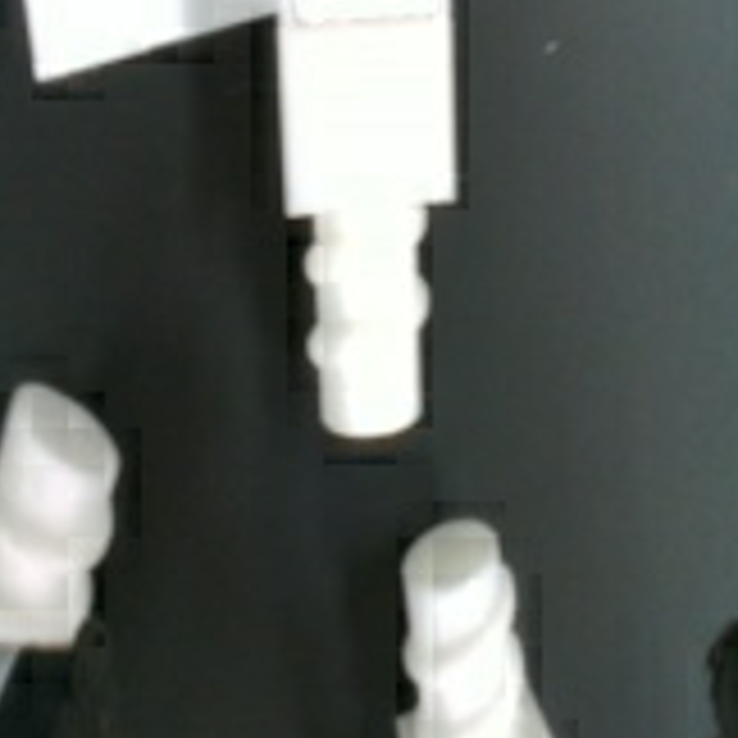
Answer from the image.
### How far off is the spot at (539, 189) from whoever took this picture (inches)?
I'd estimate 6.4 inches.

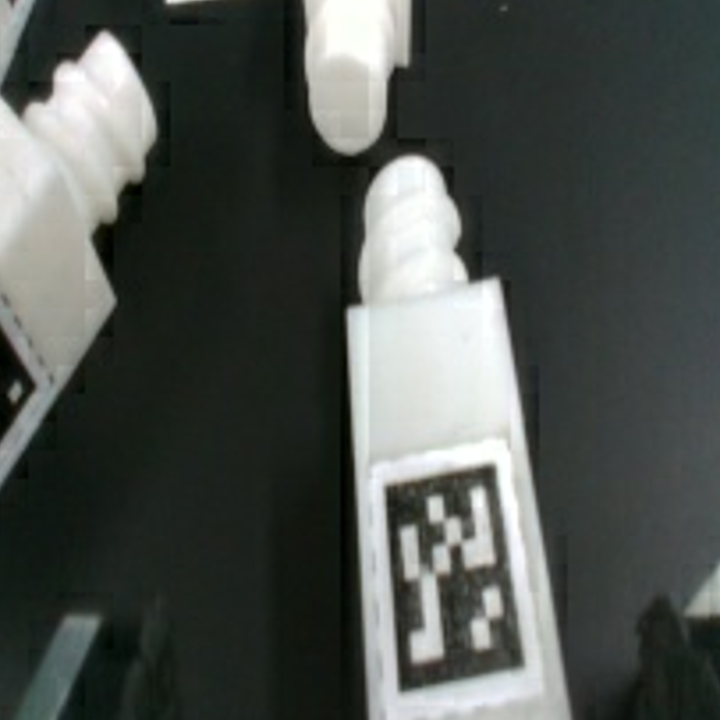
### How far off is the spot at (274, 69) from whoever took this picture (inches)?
I'd estimate 6.8 inches.

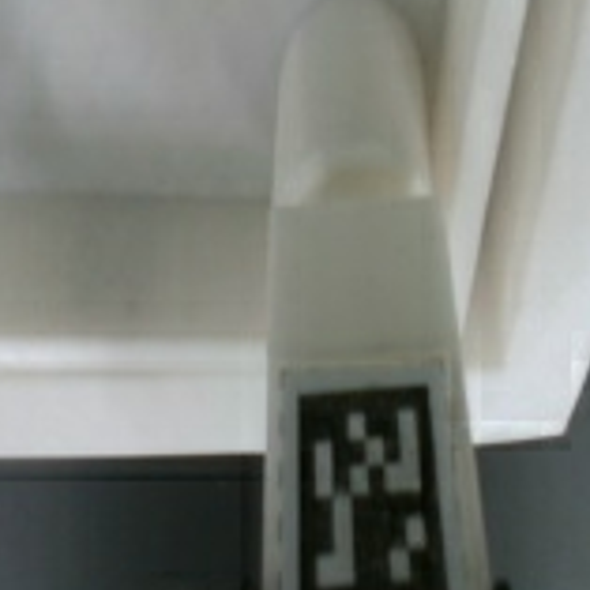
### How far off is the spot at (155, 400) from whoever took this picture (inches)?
I'd estimate 5.6 inches.

